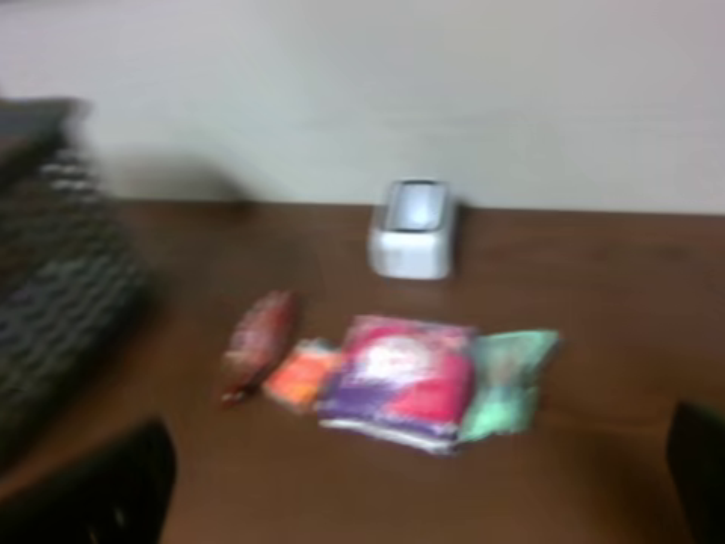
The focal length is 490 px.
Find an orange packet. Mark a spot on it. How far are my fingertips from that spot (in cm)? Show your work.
Where the fingertips would meet: pixel (408, 450), depth ~ 9.5 cm
Orange packet: pixel (295, 386), depth ~ 52.7 cm
Forward = object depth - fingertip depth = 52.7 - 9.5 = 43.2 cm
Right of the fingertips ~ -12.3 cm
Down from the fingertips ~ 9.0 cm
Straight-line distance = sqrt(forward**2 + right**2 + down**2) = sqrt(43.2**2 + (-12.3)**2 + 9.0**2) = 45.8 cm
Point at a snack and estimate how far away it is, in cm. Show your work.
Location: (512, 352)
Edges: (501, 433), (518, 333)
Apparent span = sqrt((518 - 501)**2 + (433 - 333)**2) = 101 px
Physical span ~ 10.3 cm
Distance from the camera = focal length * physical span / apparent span = 490 * 10.3 / 101 = 50.0 cm
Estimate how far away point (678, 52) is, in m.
0.523
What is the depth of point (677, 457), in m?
0.090
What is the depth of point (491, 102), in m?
0.623
